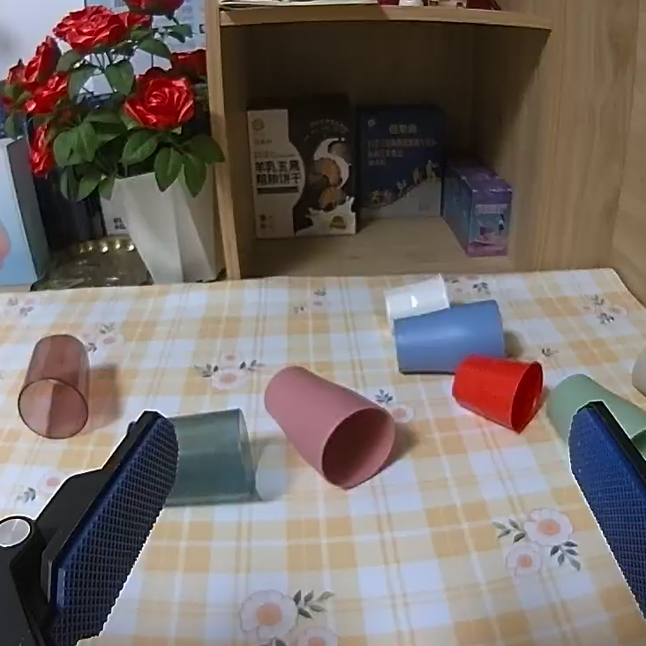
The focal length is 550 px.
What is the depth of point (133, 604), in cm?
29.9
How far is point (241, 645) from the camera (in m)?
0.280
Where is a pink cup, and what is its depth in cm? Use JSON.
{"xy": [330, 427], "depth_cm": 38.1}
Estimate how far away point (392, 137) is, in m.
0.935
